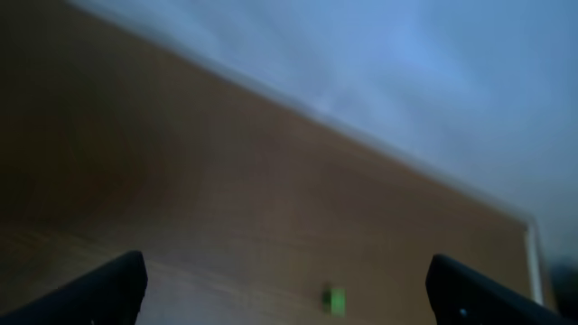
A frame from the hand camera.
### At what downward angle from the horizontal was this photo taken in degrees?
53

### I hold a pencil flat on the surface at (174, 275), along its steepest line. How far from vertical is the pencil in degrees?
90

